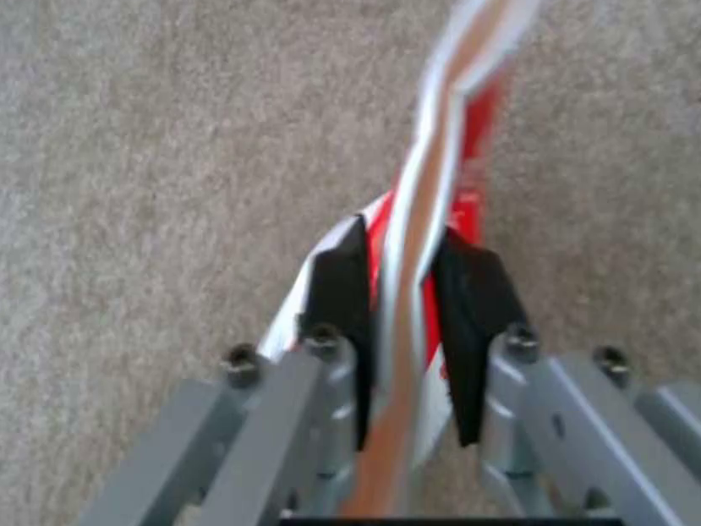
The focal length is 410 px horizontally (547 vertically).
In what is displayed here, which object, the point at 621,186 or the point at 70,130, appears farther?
the point at 70,130

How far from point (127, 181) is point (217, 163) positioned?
0.065 metres

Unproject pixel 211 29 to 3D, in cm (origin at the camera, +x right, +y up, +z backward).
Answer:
(-9.7, 12.3, -28.9)

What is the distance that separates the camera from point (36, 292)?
0.852 ft

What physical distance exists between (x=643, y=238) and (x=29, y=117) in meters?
0.403

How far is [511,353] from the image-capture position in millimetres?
83

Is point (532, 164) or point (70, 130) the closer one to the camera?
point (532, 164)

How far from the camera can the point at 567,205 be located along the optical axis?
0.183m

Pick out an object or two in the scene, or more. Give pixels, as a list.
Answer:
- crushed red paper cup (457, 141)

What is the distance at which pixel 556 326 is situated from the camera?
0.557 ft

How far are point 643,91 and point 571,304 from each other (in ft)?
0.292

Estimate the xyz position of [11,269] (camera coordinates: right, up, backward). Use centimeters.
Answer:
(-21.8, -0.3, -27.2)

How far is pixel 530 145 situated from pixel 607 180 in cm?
3.6

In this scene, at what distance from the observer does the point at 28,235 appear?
27.7 cm

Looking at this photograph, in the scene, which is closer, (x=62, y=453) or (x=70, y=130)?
(x=62, y=453)

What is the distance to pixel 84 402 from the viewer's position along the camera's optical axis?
0.739ft

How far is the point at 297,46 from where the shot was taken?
0.853 feet

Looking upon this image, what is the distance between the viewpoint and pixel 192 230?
23.9cm
